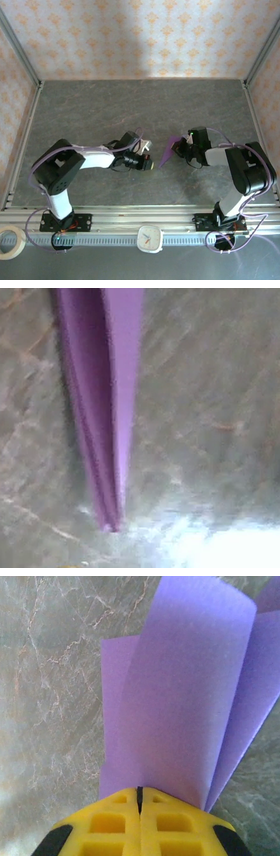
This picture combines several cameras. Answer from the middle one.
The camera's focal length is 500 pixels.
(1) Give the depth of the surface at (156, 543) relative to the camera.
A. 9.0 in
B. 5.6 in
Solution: B. 5.6 in
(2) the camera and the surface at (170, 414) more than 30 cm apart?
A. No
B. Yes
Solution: A. No
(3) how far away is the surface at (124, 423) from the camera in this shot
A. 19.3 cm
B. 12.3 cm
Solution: B. 12.3 cm
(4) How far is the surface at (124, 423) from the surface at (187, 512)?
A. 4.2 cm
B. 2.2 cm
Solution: A. 4.2 cm
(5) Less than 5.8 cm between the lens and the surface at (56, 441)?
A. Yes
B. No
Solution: B. No
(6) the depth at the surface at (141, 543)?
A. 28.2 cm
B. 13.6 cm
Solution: B. 13.6 cm
